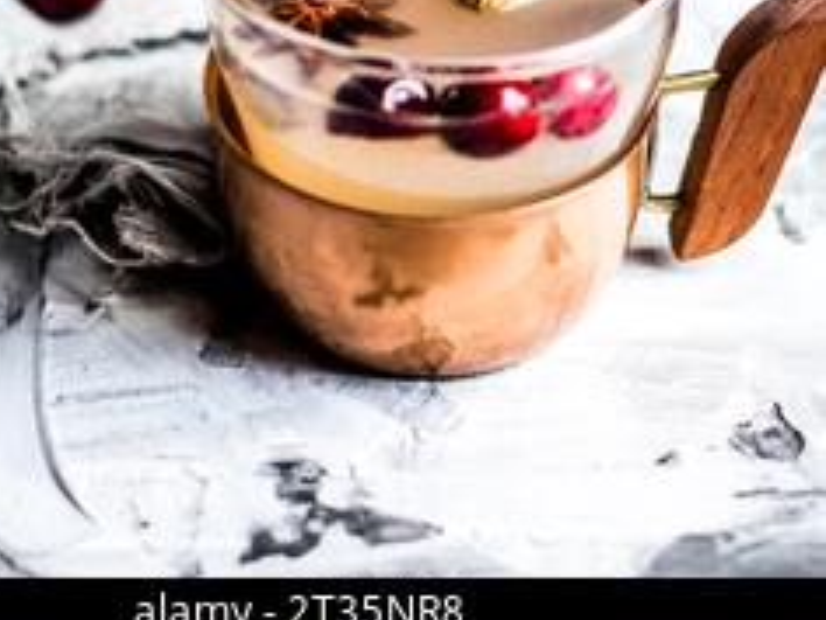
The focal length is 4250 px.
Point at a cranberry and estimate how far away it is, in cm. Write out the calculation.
Location: (383, 106)
Opposite edges: (330, 113), (435, 103)
Size in the image = sqrt((435 - 330)^2 + (113 - 103)^2) = 105 px
Physical size: about 1.7 cm
Distance = focal length * physical size / size in the image = 4250 * 1.7 / 105 = 68.8 cm
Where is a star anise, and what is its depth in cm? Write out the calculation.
Location: (337, 15)
Opposite edges: (267, 5), (411, 26)
Size in the image = sqrt((411 - 267)^2 + (26 - 5)^2) = 146 px
Physical size: about 2.4 cm
Distance = focal length * physical size / size in the image = 4250 * 2.4 / 146 = 69.9 cm
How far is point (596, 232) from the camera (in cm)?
69.6
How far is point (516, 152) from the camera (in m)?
0.680
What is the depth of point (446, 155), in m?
0.678
